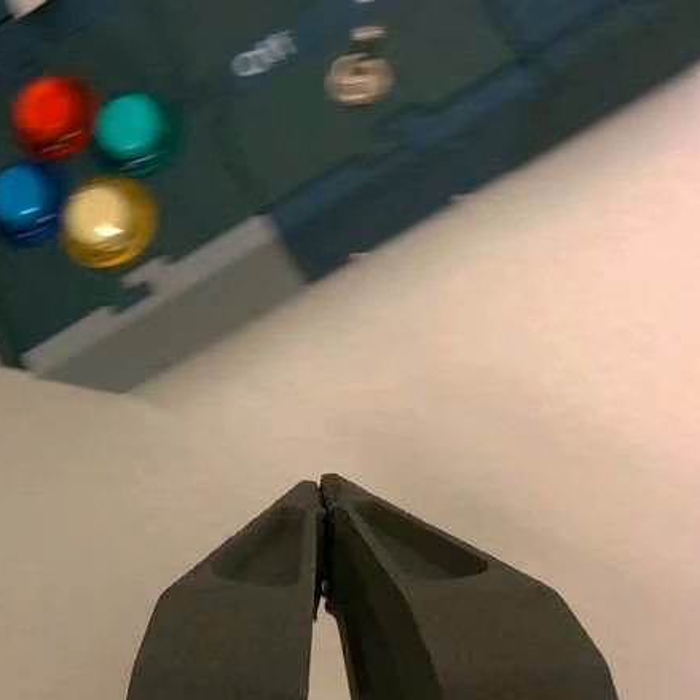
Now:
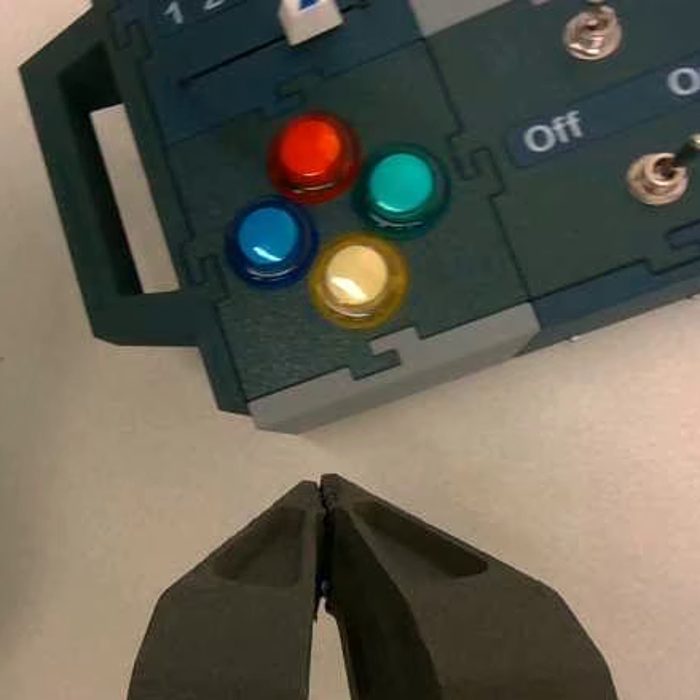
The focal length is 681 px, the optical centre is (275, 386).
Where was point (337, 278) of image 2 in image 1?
[86, 222]
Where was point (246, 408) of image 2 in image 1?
[19, 360]
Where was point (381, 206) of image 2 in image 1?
[117, 148]
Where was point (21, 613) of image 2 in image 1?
out of view
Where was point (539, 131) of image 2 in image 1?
[244, 58]
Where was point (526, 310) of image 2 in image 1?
[258, 221]
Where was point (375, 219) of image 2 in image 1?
[113, 161]
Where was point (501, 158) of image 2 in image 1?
[215, 87]
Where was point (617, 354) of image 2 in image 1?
[407, 267]
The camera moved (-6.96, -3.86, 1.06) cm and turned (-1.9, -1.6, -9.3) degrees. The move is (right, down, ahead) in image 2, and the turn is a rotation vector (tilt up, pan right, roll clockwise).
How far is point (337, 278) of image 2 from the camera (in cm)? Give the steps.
Same point in image 1: (86, 222)
Lens distortion: small
Corrected for the turn = (86, 222) rotated by (1.9, 1.6, 9.3) degrees = (135, 172)
Shift in x = 135 − 337 = -202 px
Pixels from centre = 135 − 275 = -140 px
Depth = (focal length × move right − pixels from centre × move ahead) / shift = (681 × (-6.96) − (-140) × 1.06) / (-202) = (-4739.76 − (-148.4)) / (-202) = -4591.36 / (-202) = 22.7 cm
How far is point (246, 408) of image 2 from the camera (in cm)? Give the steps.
Same point in image 1: (19, 360)
Lens distortion: small
Corrected for the turn = (19, 360) rotated by (1.9, 1.6, 9.3) degrees = (49, 299)
Shift in x = 49 − 246 = -197 px
Pixels from centre = 49 − 275 = -226 px
Depth = (focal length × move right − pixels from centre × move ahead) / shift = (681 × (-6.96) − (-226) × 1.06) / (-197) = (-4739.76 − (-239.56)) / (-197) = -4500.2 / (-197) = 22.8 cm
